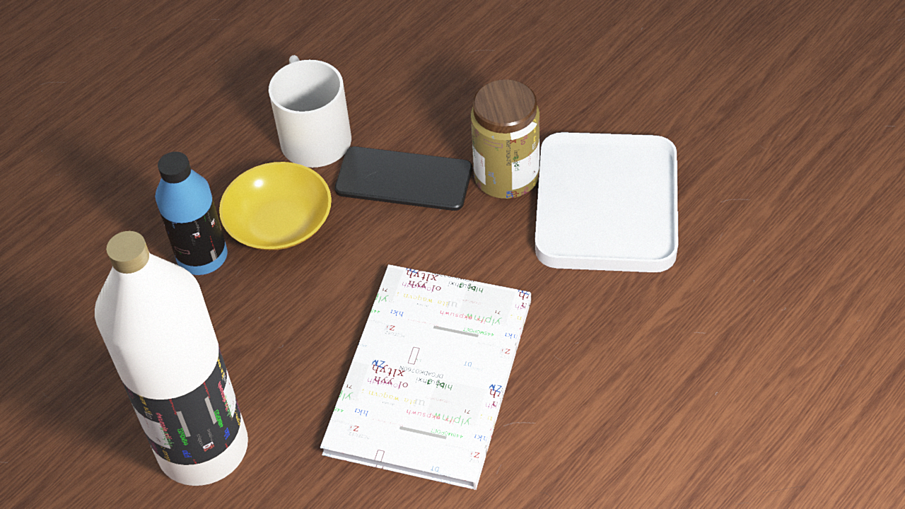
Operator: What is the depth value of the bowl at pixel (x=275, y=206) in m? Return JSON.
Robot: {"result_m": 1.49}
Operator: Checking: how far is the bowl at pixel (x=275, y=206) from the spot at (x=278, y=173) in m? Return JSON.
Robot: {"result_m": 0.04}
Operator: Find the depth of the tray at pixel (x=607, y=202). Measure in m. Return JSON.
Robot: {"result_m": 1.47}
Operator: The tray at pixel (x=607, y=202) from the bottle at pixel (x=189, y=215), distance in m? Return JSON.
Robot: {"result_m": 0.44}
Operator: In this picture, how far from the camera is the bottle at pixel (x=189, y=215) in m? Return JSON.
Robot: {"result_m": 1.37}
